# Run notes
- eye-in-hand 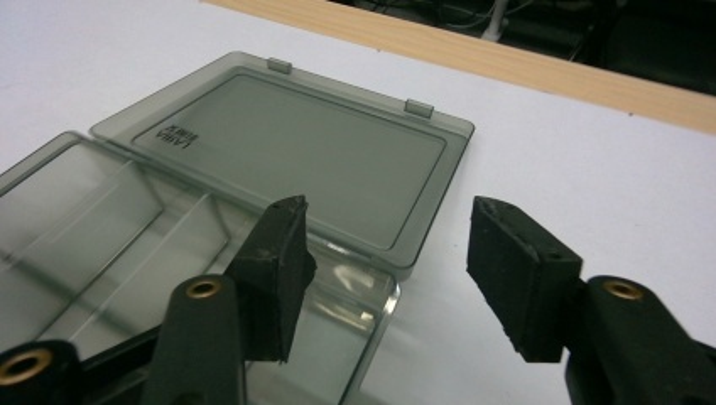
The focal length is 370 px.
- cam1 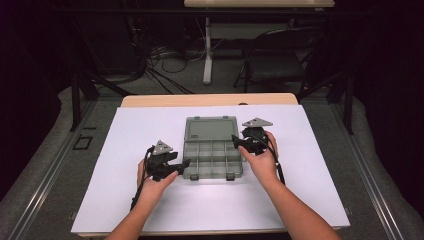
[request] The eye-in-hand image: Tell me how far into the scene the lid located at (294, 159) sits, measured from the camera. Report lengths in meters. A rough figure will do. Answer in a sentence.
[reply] It's about 0.24 m away.
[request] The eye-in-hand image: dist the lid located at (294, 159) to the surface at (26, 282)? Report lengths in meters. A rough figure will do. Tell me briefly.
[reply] approx 0.15 m
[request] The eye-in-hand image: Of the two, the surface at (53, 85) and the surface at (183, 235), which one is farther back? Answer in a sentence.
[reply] The farther one is the surface at (53, 85).
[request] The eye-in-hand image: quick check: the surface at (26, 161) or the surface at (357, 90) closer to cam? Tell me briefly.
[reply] The surface at (26, 161).
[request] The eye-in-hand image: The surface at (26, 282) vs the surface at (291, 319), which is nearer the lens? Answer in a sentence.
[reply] The nearer one is the surface at (291, 319).
